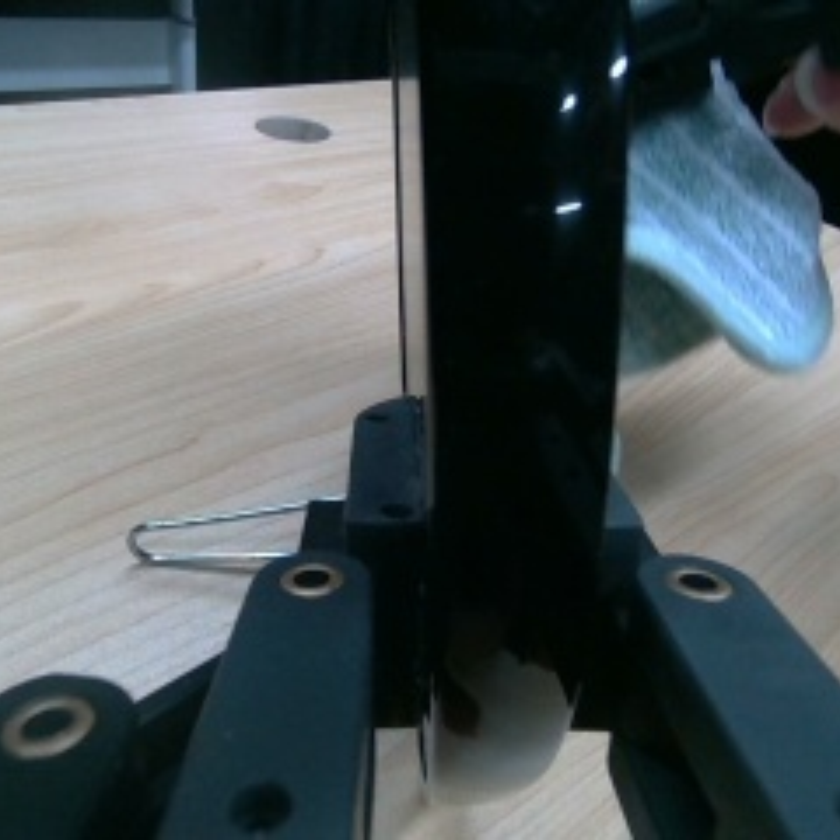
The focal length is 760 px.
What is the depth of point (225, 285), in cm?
32.0
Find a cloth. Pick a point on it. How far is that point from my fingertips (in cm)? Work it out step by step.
Where the fingertips would meet: pixel (450, 472), depth ~ 11.4 cm
Cloth: pixel (726, 278), depth ~ 16.8 cm
Forward = object depth - fingertip depth = 16.8 - 11.4 = 5.4 cm
Right of the fingertips ~ 6.6 cm
Down from the fingertips ~ -3.9 cm
Distance = sqrt(forward**2 + right**2 + down**2) = sqrt(5.4**2 + 6.6**2 + (-3.9)**2) = 9.4 cm
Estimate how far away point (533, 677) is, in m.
0.074
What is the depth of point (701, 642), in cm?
6.5
